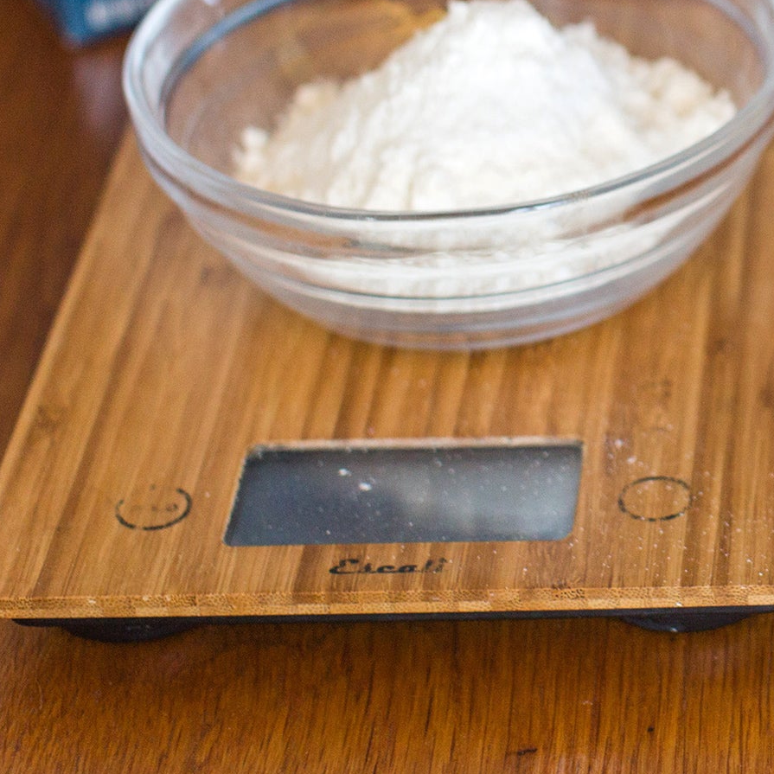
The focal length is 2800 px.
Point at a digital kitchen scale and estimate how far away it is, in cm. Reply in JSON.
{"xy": [429, 443], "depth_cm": 56.4}
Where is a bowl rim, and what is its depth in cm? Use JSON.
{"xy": [393, 219], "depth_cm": 54.8}
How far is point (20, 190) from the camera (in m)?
0.678
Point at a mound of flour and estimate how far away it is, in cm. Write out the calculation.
Position in the image: (483, 116)
Endpoints: (236, 158), (726, 92)
Size in pixels = √((726 - 236)² + (158 - 92)²) = 494 px
Real size ≈ 10.5 cm
Depth = focal length · real size / size in pixels = 2800 · 10.5 / 494 = 59.5 cm
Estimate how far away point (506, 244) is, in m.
0.550
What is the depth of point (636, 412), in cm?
56.6
